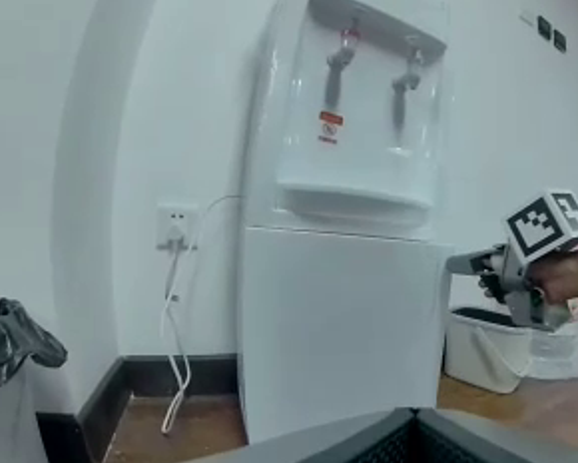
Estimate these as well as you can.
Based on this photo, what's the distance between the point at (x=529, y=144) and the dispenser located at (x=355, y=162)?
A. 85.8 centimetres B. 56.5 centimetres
A.
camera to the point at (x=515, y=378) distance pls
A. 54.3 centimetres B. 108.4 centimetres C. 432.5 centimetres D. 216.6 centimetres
A.
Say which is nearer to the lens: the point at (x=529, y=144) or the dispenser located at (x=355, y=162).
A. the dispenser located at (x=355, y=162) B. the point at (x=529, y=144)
A.
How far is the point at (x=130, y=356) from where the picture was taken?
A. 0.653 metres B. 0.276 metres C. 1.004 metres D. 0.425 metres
A.
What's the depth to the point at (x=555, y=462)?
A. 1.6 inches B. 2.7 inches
A.
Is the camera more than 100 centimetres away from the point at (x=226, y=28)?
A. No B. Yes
A.
